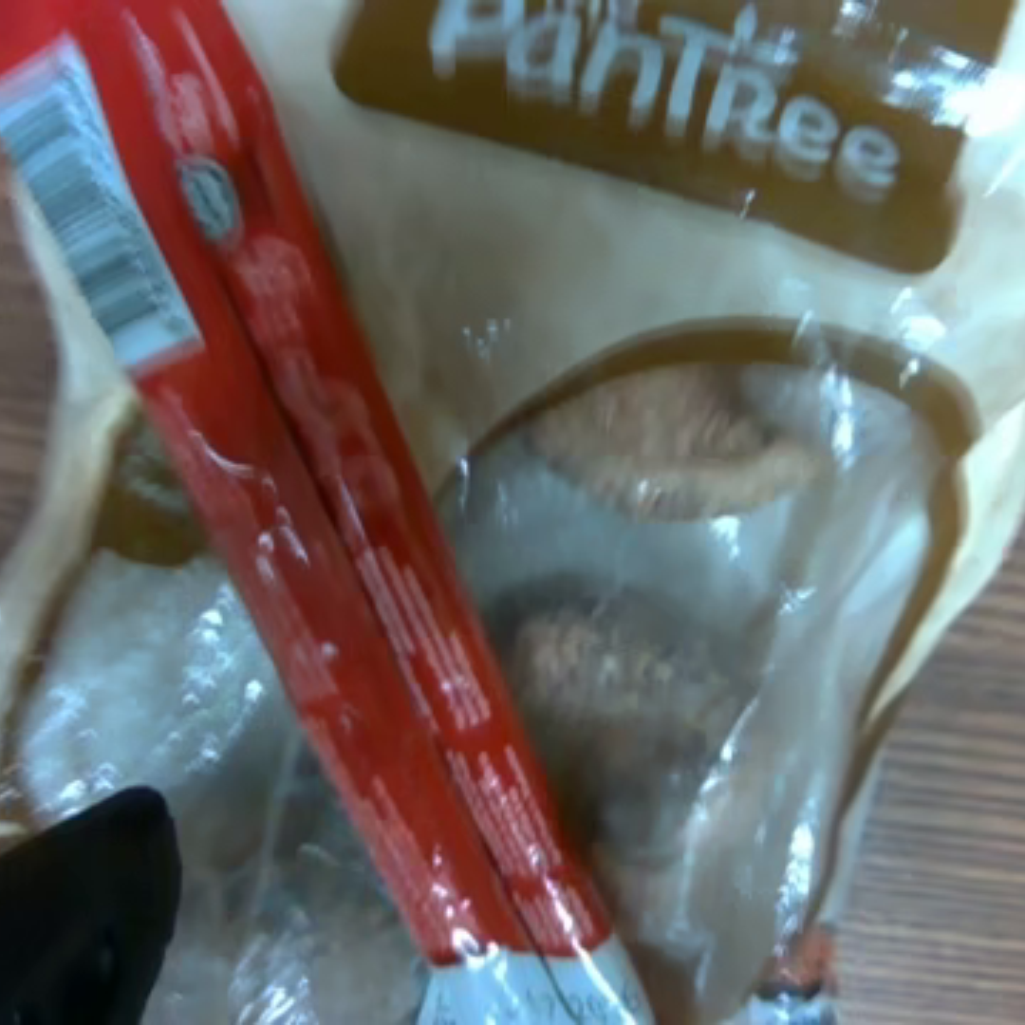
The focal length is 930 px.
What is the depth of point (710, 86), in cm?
10.0
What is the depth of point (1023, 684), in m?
0.15
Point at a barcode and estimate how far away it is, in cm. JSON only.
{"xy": [41, 103], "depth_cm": 9.6}
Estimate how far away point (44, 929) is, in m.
0.07
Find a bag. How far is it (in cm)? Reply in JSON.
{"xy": [755, 243], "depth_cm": 10.0}
